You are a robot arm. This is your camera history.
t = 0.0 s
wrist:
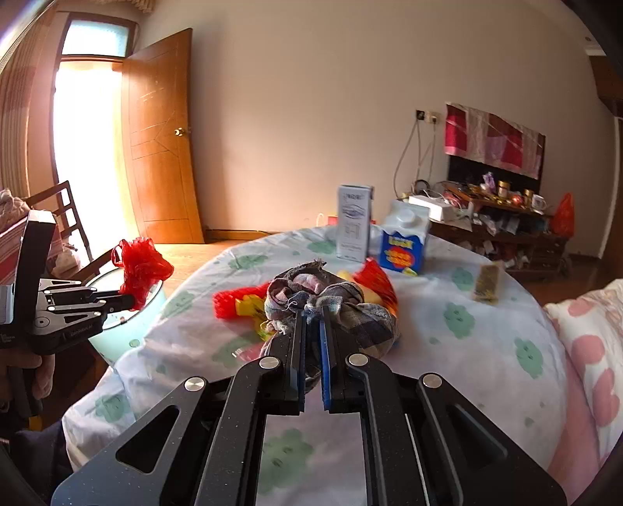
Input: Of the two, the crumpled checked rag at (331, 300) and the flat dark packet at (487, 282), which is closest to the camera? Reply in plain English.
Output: When the crumpled checked rag at (331, 300) and the flat dark packet at (487, 282) are compared by distance to the camera, the closer is the crumpled checked rag.
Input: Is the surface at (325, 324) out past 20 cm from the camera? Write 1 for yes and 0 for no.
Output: 0
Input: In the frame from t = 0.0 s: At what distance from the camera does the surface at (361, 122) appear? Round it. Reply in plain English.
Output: The z-distance from the camera to the surface at (361, 122) is 146 cm.
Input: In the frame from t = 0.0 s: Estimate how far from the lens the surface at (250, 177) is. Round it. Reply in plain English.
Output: The camera depth at the surface at (250, 177) is 175 cm.
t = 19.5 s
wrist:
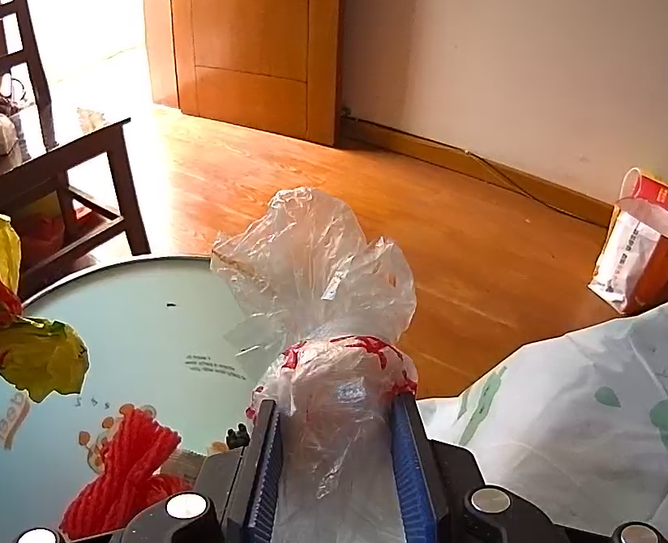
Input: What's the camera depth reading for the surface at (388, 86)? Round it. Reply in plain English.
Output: The camera is separated from the surface at (388, 86) by 170 cm.
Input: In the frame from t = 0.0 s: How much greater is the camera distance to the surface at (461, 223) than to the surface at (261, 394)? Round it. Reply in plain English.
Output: The extra depth of the surface at (461, 223) over the surface at (261, 394) is 111 cm.
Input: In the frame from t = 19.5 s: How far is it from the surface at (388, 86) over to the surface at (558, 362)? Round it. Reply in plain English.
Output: From the surface at (388, 86) to the surface at (558, 362) it is 163 cm.
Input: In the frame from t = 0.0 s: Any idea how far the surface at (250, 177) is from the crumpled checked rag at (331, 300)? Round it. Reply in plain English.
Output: distance from the surface at (250, 177) to the crumpled checked rag at (331, 300) is roughly 180 cm
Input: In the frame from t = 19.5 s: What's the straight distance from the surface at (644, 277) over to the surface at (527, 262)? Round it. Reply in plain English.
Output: A string stretched from the surface at (644, 277) to the surface at (527, 262) would measure 34 cm.
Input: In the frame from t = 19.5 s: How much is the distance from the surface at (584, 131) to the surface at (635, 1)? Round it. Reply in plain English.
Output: The surface at (635, 1) lies at a distance from the surface at (584, 131) of about 46 cm.
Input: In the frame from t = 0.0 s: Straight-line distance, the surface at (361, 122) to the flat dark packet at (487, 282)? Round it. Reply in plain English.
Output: In the real scene, the surface at (361, 122) and the flat dark packet at (487, 282) are separated by 150 cm, point to point.
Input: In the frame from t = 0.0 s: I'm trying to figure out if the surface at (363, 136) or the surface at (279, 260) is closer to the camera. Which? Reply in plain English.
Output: Between the surface at (279, 260) and the surface at (363, 136), the nearer to the camera turns out to be the surface at (279, 260).
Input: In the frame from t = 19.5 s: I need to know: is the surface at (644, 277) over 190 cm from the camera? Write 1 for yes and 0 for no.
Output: 0
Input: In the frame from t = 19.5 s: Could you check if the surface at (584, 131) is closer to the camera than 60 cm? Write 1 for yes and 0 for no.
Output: 0
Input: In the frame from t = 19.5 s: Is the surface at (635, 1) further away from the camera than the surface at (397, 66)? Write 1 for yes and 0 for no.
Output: 0
